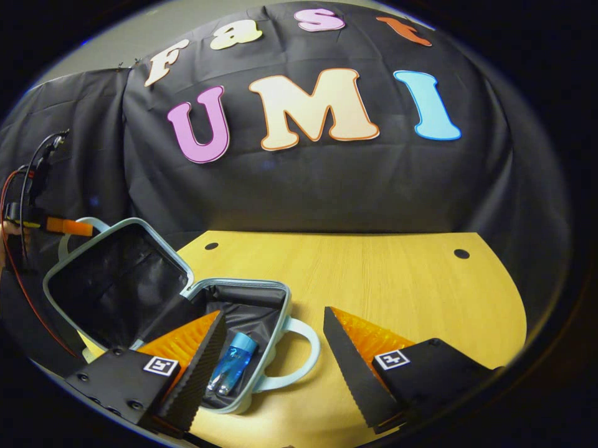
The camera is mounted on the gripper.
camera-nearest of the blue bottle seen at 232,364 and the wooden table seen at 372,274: The blue bottle.
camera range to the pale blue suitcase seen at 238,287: 39.1 cm.
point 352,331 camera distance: 10.7 cm.
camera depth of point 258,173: 64.4 cm.
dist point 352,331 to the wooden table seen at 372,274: 40.4 cm.
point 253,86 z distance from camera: 51.0 cm.
